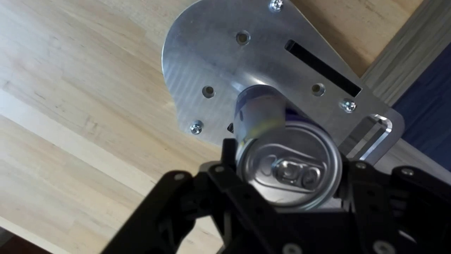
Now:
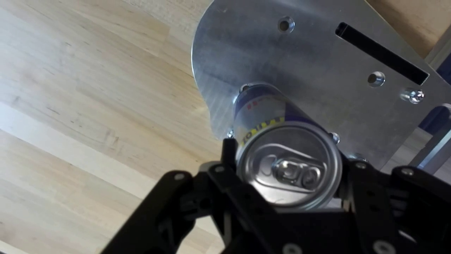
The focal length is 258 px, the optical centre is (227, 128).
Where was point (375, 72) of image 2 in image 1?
[318, 84]
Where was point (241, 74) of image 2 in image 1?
[204, 76]
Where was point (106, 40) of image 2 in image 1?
[90, 37]
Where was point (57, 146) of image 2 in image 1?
[42, 127]
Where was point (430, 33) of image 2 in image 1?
[367, 53]
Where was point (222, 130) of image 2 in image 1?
[186, 123]
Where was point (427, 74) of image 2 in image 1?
[360, 89]
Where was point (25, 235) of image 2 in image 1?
[9, 206]
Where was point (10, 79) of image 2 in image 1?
[2, 65]
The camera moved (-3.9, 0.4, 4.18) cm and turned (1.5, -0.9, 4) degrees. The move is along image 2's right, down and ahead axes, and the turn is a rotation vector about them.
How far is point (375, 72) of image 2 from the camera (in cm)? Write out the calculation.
Same point in image 1: (318, 84)
Lens distortion: small
Without the rotation = (318, 84) rotated by (-1.5, 0.9, -4) degrees = (319, 84)
Parallax in x = 319 - 375 = -56 px
Pixels from centre = 319 - 227 = 92 px
Depth = (focal length × move right - pixels from centre × move ahead) / parallax = (258 × (-3.9) - 92 × 4.18) / (-56) = (-1006.2 - 384.56) / (-56) = -1390.76 / (-56) = 24.8 cm
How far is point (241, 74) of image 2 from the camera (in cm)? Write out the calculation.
Same point in image 1: (204, 76)
Lens distortion: small
Without the rotation = (204, 76) rotated by (-1.5, 0.9, -4) degrees = (205, 85)
Parallax in x = 205 - 241 = -36 px
Pixels from centre = 205 - 227 = -22 px
Depth = (focal length × move right - pixels from centre × move ahead) / parallax = (258 × (-3.9) - (-22) × 4.18) / (-36) = (-1006.2 - (-91.96)) / (-36) = -914.24 / (-36) = 25.4 cm
